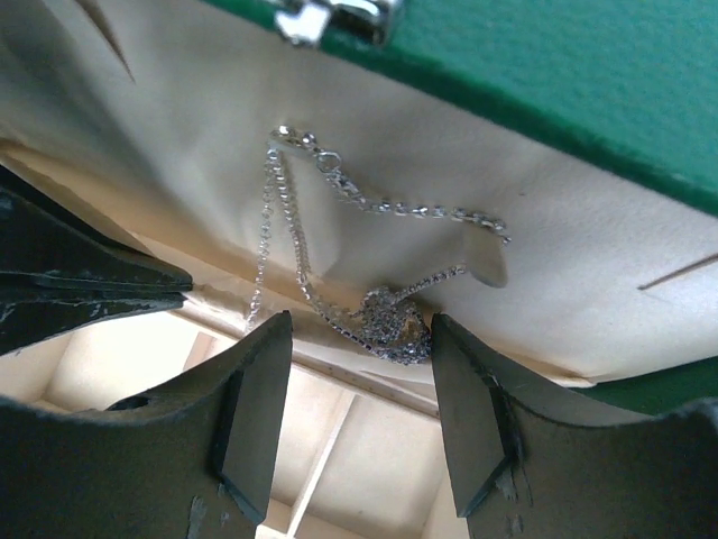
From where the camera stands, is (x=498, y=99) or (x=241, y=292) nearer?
(x=498, y=99)

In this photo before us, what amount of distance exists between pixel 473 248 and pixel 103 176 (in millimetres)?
111

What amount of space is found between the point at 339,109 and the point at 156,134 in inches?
2.01

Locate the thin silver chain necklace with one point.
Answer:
[390, 327]

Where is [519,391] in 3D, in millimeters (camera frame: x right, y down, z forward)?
(30, 23, 81)

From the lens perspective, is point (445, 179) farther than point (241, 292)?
No

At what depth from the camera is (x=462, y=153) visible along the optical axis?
77 mm

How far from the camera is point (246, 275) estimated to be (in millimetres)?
163

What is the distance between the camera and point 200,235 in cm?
14.6

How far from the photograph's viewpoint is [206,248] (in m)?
0.154

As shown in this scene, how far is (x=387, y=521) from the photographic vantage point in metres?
0.250

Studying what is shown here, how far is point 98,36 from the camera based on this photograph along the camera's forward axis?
82 millimetres

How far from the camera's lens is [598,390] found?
144mm

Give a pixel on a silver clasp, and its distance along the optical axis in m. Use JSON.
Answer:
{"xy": [337, 17], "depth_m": 0.050}

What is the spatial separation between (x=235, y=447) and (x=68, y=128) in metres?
0.092

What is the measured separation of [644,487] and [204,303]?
146 mm

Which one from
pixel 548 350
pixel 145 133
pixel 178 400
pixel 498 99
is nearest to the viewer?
pixel 498 99

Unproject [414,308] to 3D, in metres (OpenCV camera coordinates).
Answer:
(0.017, 0.013, 0.137)

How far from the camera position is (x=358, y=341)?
0.140 meters
